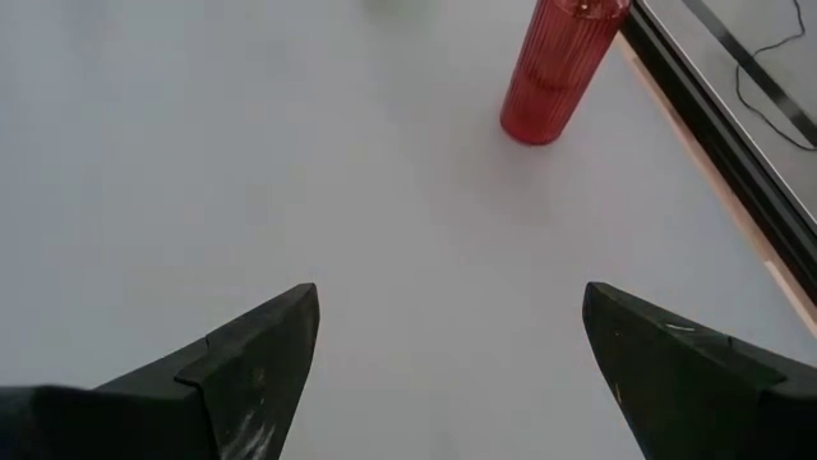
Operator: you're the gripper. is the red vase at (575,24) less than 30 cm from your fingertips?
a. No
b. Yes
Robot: b
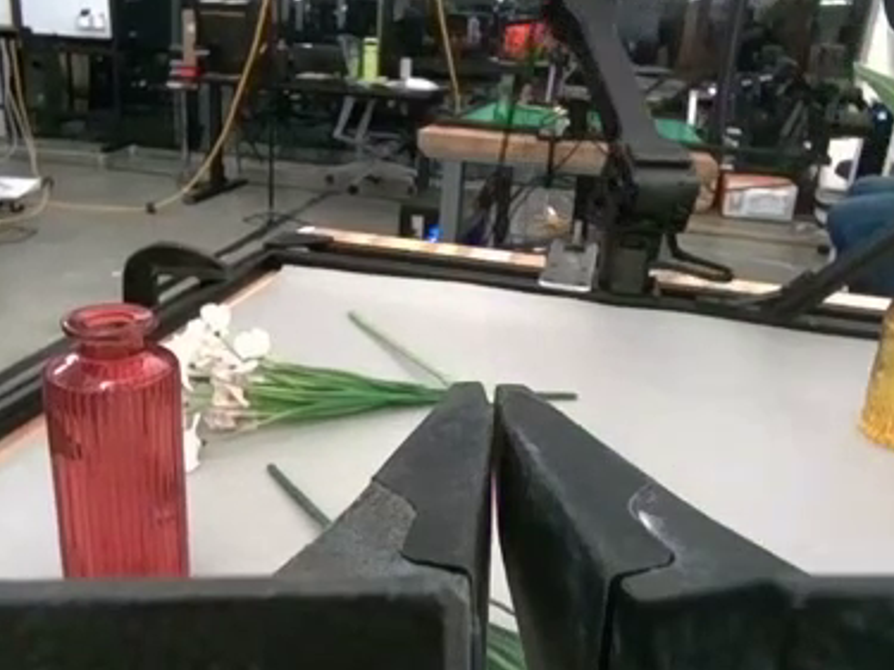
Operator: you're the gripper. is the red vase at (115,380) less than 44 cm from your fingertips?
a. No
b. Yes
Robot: b
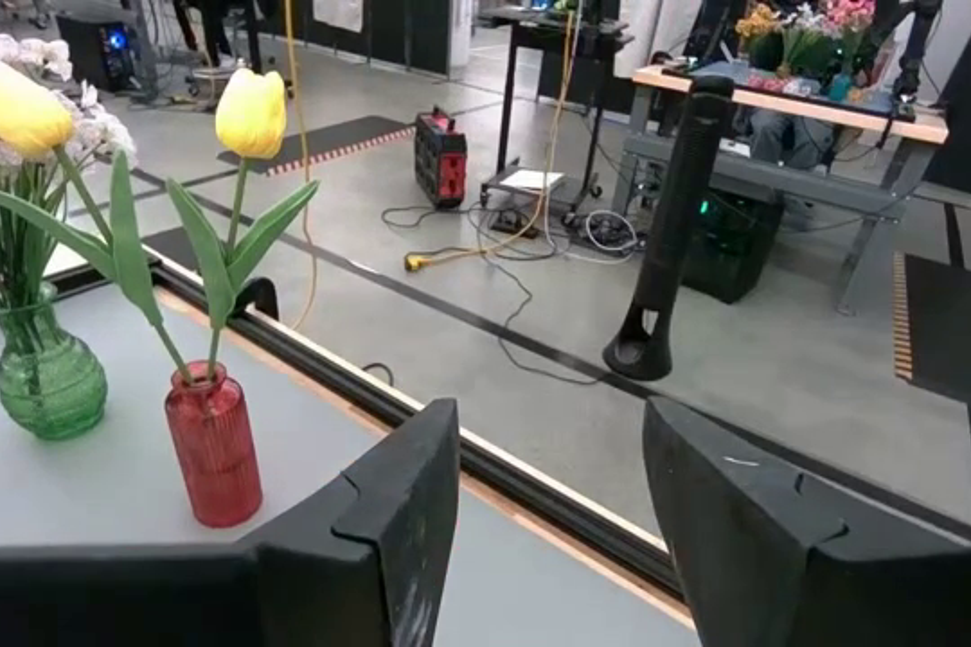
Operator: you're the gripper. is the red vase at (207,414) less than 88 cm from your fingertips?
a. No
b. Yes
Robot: b
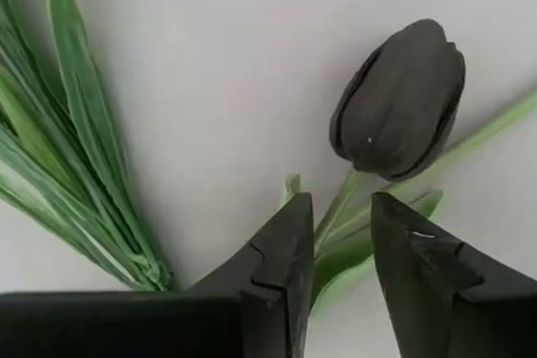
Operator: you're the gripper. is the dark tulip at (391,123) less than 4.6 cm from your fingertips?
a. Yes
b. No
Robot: a
